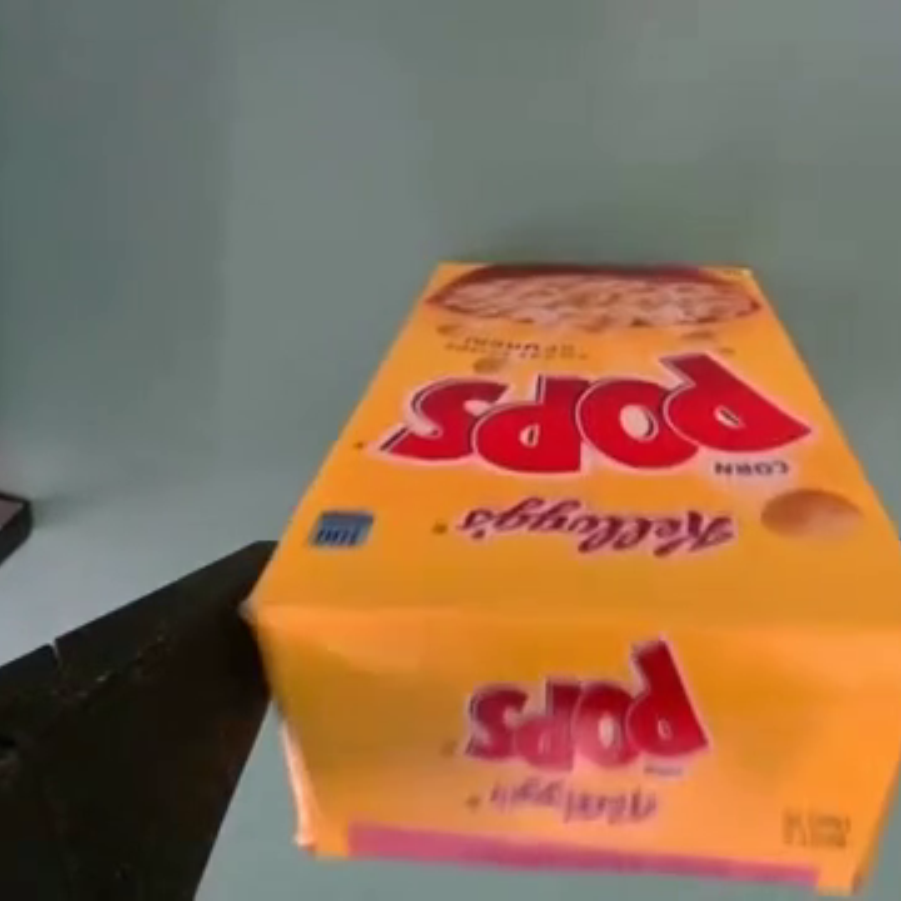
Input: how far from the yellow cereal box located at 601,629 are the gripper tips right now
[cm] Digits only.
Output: 2.7
